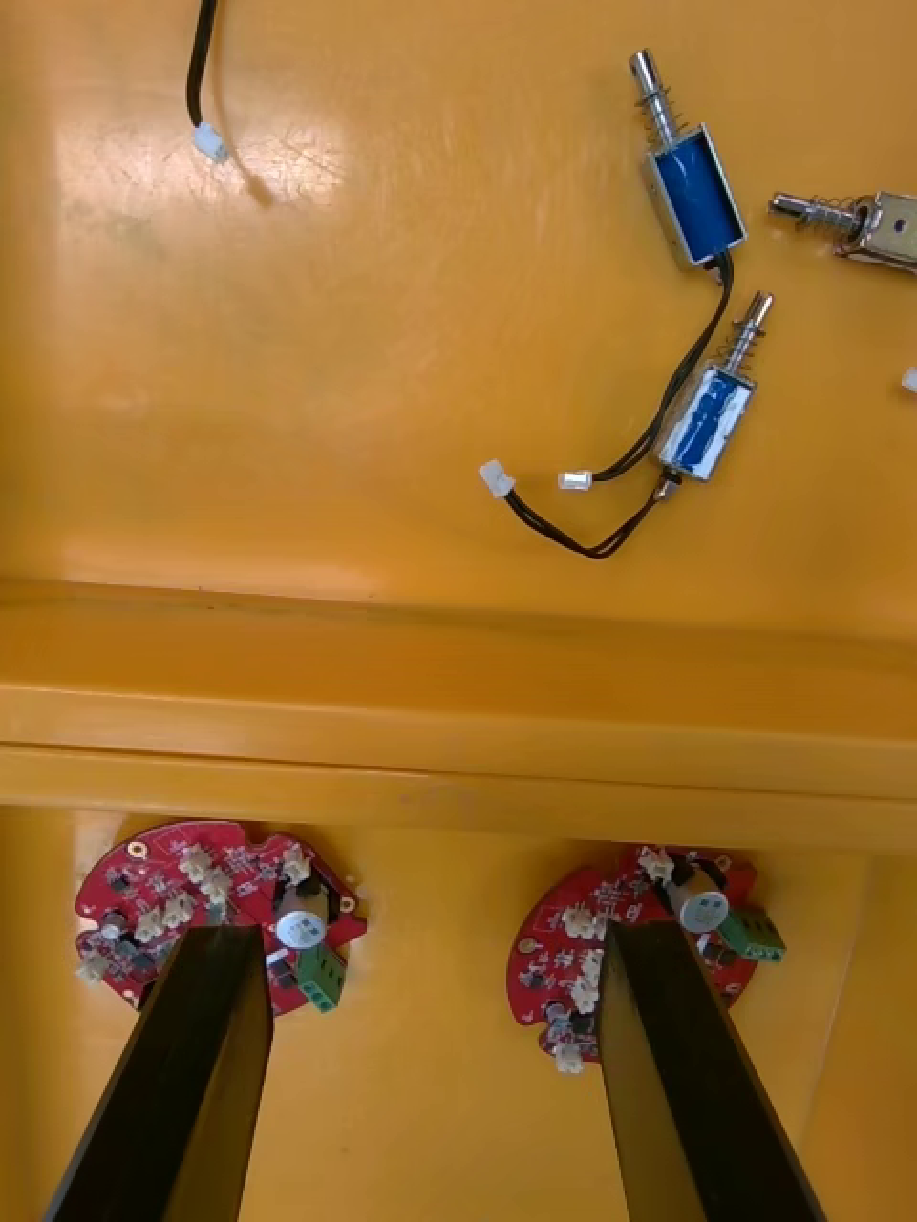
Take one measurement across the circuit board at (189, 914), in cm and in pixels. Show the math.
True size ≈ 9.6 cm
Opposite edges: (75, 908), (365, 924)
Size in the image = √((365 - 75)² + (924 - 908)²) = 290 px
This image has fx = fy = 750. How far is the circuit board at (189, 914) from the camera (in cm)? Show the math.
Depth = focal length · true size / size in the image = 750 · 9.6 / 290 = 24.8 cm
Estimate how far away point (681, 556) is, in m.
0.23
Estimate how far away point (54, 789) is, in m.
0.17
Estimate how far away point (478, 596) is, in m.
0.23
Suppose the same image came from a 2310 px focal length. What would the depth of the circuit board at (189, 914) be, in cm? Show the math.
Depth = focal length · true size / size in the image = 2310 · 9.6 / 290 = 76.5 cm
